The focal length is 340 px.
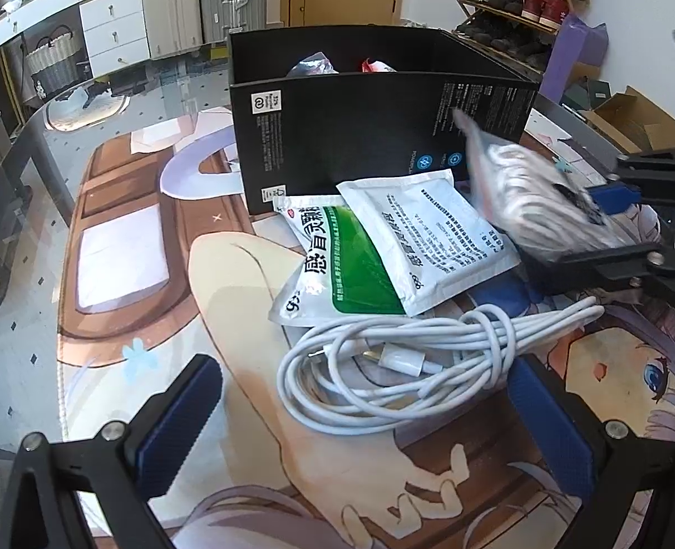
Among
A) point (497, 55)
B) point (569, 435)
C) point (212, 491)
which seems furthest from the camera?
point (497, 55)

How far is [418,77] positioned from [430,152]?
0.050 metres

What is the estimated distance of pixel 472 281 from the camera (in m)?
0.142

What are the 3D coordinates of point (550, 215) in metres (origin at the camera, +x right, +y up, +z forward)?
(0.083, 0.022, 0.114)

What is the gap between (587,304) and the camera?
4.09 inches

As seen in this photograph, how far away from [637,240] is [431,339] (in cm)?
21.3

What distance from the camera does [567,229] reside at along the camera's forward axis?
11.5cm

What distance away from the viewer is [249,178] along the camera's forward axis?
159 millimetres

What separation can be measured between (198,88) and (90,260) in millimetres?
1509

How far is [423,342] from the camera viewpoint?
4.51 inches

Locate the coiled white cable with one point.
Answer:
(396, 366)

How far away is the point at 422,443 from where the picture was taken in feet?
0.367

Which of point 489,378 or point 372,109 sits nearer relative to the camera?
point 489,378

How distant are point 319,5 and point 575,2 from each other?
5.542ft

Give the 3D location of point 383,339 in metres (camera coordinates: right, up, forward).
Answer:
(0.016, -0.023, 0.118)

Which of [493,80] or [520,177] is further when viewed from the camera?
[493,80]

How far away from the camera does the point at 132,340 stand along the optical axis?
5.17 inches

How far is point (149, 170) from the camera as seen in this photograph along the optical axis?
205 mm
